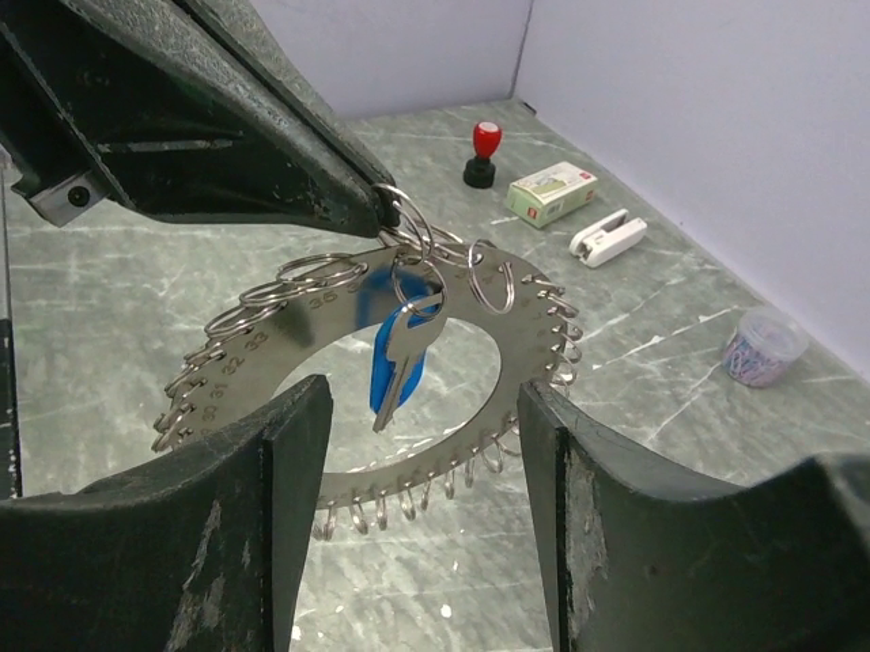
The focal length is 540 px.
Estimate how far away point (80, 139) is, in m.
0.140
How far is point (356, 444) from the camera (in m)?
0.418
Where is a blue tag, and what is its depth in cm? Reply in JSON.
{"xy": [382, 367], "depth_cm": 16.5}
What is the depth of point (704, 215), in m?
0.673
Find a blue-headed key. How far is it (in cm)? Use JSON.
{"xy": [403, 338], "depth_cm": 16.1}
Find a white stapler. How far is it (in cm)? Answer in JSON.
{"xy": [615, 234], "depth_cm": 60.9}
